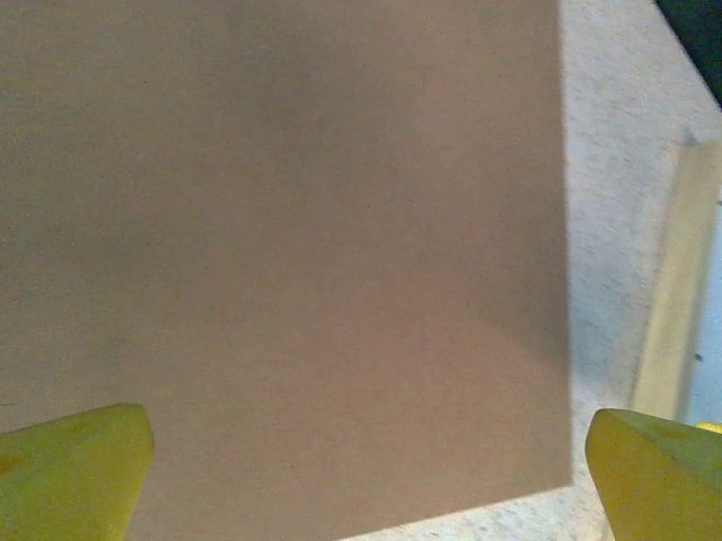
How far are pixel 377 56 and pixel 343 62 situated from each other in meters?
0.02

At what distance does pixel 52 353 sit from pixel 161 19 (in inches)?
4.79

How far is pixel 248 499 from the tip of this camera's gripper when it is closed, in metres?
0.09

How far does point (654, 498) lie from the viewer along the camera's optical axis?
0.07m

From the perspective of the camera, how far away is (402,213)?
0.21 m

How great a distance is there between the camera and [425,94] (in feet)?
0.73

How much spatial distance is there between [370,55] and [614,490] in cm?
19.6

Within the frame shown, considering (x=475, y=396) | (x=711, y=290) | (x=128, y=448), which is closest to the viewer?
(x=128, y=448)

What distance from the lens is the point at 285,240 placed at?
174 millimetres

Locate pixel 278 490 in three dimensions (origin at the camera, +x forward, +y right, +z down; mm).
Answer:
(163, -31, 82)

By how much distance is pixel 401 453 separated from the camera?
7.58 inches

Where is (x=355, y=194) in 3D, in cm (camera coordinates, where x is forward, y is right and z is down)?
(19.4, -0.2, -3.3)

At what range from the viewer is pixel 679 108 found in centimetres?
38.3

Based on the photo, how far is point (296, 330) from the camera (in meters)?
0.17

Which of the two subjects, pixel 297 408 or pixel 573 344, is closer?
pixel 297 408

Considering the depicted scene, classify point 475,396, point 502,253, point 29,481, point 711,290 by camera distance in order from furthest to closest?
1. point 711,290
2. point 502,253
3. point 475,396
4. point 29,481

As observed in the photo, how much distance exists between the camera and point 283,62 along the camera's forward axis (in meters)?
0.18

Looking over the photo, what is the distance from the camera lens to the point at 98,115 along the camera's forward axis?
5.68 inches

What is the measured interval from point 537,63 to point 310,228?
0.20 meters

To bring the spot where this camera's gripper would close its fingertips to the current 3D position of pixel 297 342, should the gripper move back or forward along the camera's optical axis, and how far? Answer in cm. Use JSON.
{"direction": "forward", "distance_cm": 7.9}

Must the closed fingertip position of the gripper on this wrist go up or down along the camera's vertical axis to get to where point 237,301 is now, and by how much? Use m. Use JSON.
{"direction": "up", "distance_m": 0.023}

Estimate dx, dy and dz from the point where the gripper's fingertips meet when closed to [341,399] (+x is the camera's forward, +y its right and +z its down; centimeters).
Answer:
(8.7, -0.9, 1.9)

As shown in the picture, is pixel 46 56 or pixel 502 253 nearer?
pixel 46 56

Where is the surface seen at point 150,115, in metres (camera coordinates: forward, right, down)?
(0.153, -0.074, -0.054)

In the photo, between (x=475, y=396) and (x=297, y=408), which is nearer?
(x=297, y=408)

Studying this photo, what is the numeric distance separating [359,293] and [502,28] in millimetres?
192

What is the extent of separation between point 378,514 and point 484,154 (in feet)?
0.61
